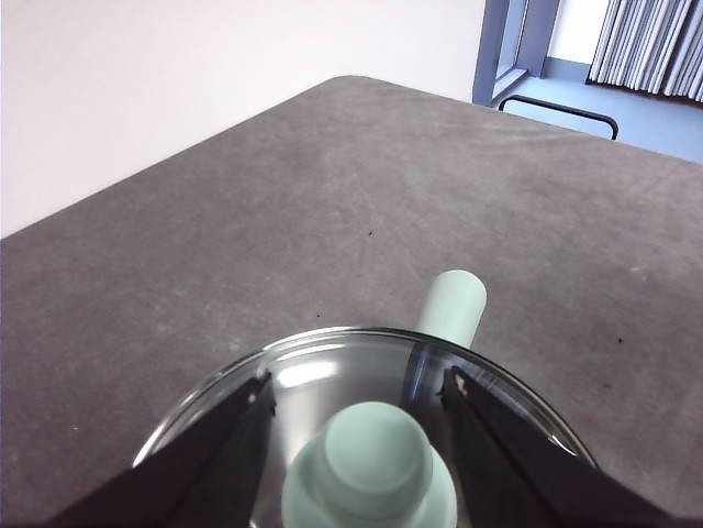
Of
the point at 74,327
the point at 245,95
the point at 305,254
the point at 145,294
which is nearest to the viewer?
the point at 74,327

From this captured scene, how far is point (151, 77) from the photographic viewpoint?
0.554 metres

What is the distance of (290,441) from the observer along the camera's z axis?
0.664 ft

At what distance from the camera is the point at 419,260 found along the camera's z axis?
47.4 centimetres

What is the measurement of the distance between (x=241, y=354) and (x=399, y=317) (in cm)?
13.1

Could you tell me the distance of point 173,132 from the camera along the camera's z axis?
60.5 centimetres

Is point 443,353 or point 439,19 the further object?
point 439,19

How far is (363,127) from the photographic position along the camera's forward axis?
0.685 metres

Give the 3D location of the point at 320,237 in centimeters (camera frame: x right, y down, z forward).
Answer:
(-3.9, -2.7, 49.7)

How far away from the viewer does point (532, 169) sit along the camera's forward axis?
606 millimetres

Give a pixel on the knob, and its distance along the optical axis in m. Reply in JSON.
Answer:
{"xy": [367, 468], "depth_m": 0.127}

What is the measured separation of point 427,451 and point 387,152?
535 mm

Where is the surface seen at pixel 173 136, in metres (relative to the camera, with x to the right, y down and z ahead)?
(-0.226, -0.154, 0.607)

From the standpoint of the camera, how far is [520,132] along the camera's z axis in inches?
26.80

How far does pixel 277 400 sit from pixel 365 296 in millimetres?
232

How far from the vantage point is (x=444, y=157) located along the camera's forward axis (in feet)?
2.051

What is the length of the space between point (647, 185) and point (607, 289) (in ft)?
0.693

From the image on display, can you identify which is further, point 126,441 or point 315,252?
point 315,252
